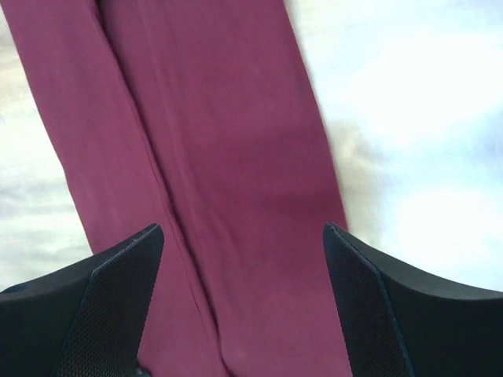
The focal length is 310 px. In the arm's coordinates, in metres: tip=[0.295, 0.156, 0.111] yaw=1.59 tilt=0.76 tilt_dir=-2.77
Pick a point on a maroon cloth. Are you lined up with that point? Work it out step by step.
Maroon cloth: pixel (177, 105)
Going straight down, the gripper lands at: (282, 196)
Error right in the picture ≈ -0.087 m
Error up in the picture ≈ 0.071 m
Picture right, in the arm's axes = (cos(yaw), sin(yaw)) = (cos(1.59), sin(1.59)) = (-0.019, 1.000)
Picture up, in the arm's axes = (-sin(yaw), cos(yaw)) = (-1.000, -0.019)
Move = error right × picture right + error up × picture up = -0.087 × (-0.019, 1.000) + 0.071 × (-1.000, -0.019) = (-0.069, -0.088) m
Goal = tip + move = (0.295, 0.156) + (-0.069, -0.088) = (0.226, 0.068) m
Distance to move = √((-0.069)² + (-0.088)²) = 0.112 m
Lined up (within 0.02 m)? 0.112 ≥ 0.02, so no
